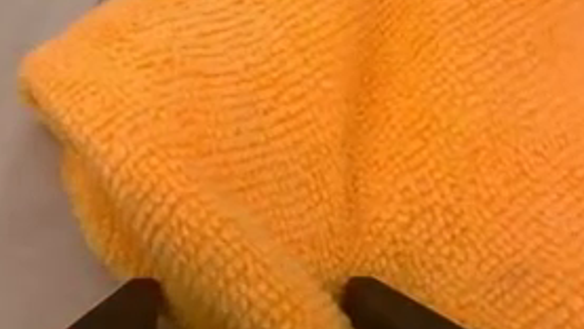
point (15, 247) camera range	11.3 cm
point (60, 49) camera range	11.7 cm
the orange towel at (477, 121) camera range	13.2 cm
point (83, 190) camera range	11.5 cm
